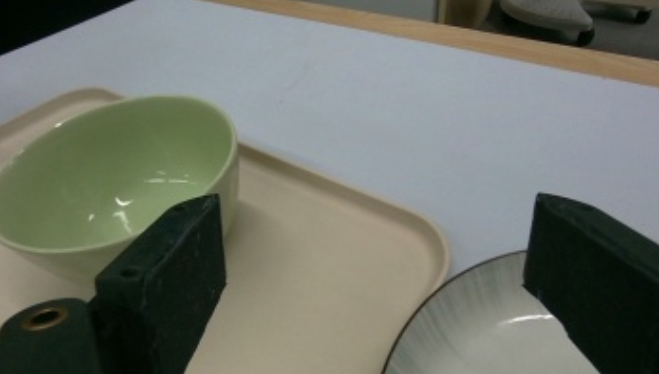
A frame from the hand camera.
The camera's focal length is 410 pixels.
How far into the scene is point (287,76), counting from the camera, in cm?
It's 39.1 centimeters away.

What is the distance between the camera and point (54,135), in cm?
Depth: 23.9 centimeters.

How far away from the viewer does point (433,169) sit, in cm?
27.5 centimeters or so.

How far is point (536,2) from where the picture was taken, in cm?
The depth is 160.6 centimeters.

